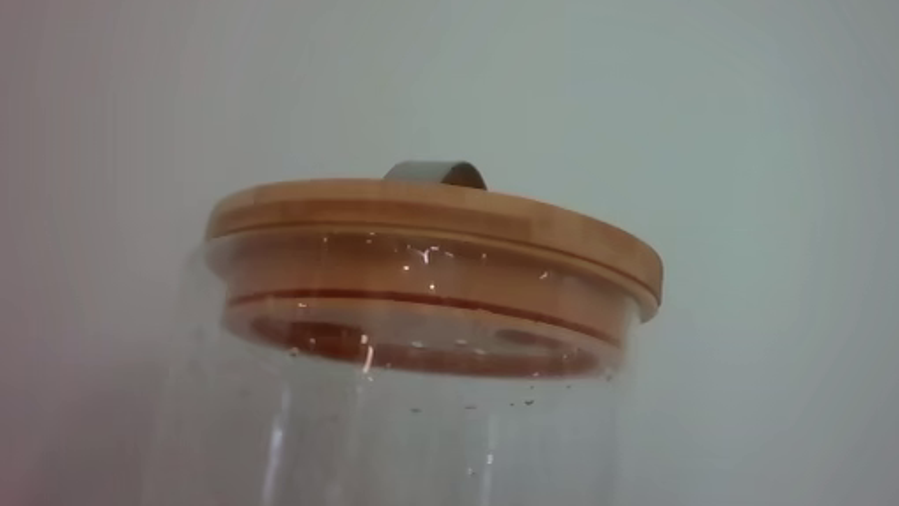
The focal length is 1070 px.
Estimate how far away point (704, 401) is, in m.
0.57
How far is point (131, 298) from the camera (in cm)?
48.7
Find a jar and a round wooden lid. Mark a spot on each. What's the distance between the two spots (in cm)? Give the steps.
Jar: pixel (390, 420), depth ≈ 29.8 cm
Round wooden lid: pixel (397, 203), depth ≈ 27.1 cm
Difference across the image ≈ 6.1 cm
Depth difference = 29.8 − 27.1 = 2.7 cm
Straight-line distance = √(difference across the image² + depth difference²) = √(6.1² + 2.7²) = 6.7 cm
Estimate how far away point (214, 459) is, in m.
0.30
